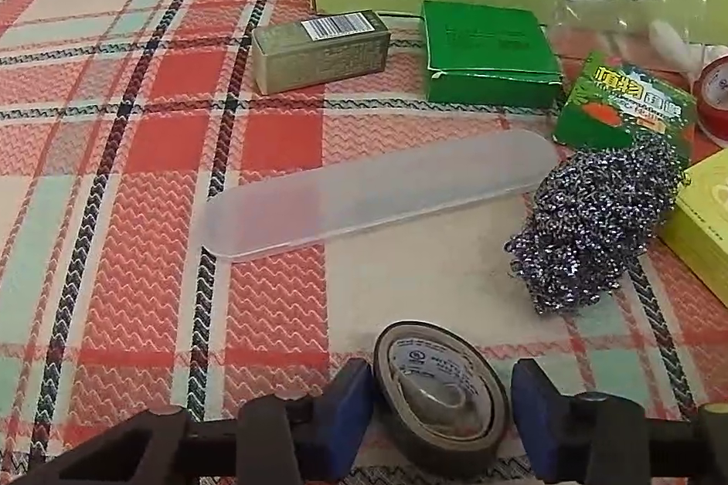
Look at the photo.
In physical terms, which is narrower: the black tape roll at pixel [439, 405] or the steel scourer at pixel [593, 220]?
black tape roll
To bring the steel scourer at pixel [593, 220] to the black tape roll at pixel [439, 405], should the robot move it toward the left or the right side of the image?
left
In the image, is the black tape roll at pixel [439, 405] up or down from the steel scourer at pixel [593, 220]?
down
